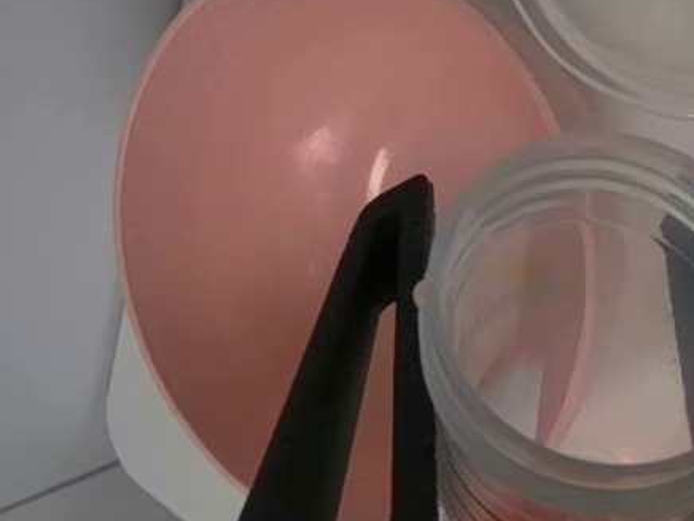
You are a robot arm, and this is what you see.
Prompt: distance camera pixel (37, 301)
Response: 39.1 cm

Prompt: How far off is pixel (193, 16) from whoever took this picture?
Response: 27.0 cm

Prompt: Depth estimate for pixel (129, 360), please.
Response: 43.3 cm

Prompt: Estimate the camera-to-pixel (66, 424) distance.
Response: 43.4 cm

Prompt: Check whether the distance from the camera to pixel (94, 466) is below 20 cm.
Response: no

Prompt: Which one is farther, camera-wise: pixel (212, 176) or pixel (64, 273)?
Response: pixel (64, 273)

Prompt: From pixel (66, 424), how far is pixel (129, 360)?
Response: 3.6 cm

